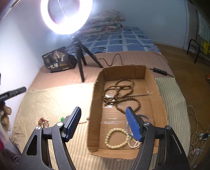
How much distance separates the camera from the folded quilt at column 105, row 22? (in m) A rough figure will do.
~0.76 metres.
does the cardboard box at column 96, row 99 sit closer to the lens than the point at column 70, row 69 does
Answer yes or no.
Yes.
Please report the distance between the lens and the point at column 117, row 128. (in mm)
~194 millimetres.
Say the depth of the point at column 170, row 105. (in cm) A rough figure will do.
~19 centimetres.
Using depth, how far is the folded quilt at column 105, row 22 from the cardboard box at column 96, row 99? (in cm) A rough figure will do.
~99 centimetres.
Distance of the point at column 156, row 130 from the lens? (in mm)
~63 millimetres.
